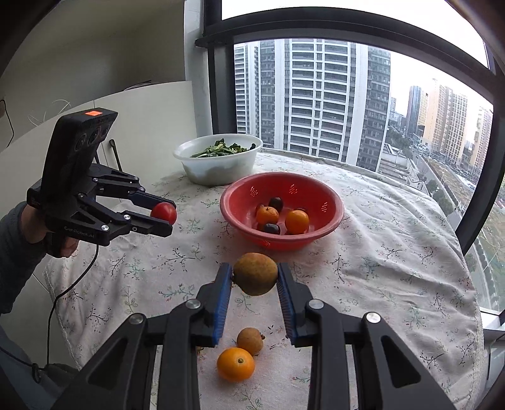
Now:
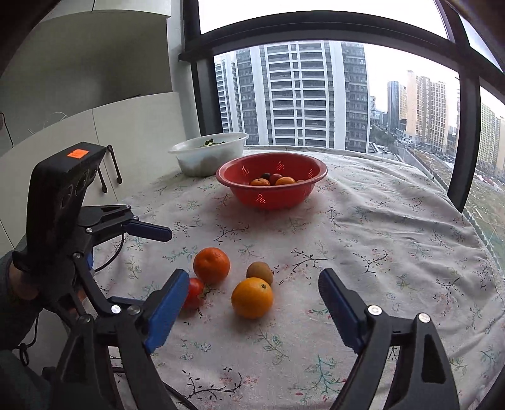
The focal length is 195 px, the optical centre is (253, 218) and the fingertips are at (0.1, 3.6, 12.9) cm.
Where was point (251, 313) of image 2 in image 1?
[233, 380]
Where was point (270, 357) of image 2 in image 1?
out of view
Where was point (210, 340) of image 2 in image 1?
[201, 390]
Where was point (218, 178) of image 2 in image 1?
[221, 206]
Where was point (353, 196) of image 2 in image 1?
[365, 242]
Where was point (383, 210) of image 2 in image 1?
[392, 265]
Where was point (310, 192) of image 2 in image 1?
[320, 235]
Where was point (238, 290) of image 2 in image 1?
[221, 359]
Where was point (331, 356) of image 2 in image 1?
out of view
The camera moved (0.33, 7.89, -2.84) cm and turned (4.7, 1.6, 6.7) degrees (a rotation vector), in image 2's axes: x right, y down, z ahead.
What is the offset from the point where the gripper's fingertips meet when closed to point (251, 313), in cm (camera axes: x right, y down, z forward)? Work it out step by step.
Match in image 1: (233, 380)
Lens distortion: too large to triangulate
Depth ≈ 14.5 cm
Right of the camera ≈ -0.2 cm
Down from the camera ≈ 7.7 cm
From the fingertips = (right, down, depth) − fingertips = (-0.2, 7.7, 14.5) − (0.1, 3.6, 12.9) = (-0.3, 4.1, 1.6) cm
Between the fingers? no
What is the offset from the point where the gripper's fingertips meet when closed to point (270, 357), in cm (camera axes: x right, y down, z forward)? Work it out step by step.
Match in image 1: out of view, so can't triangulate
Depth ≈ 12.4 cm
Right of the camera ≈ 1.3 cm
Down from the camera ≈ 10.9 cm
From the fingertips = (right, down, depth) − fingertips = (1.3, 10.9, 12.4) − (0.1, 3.6, 12.9) = (1.2, 7.3, -0.5) cm
Between the fingers? no
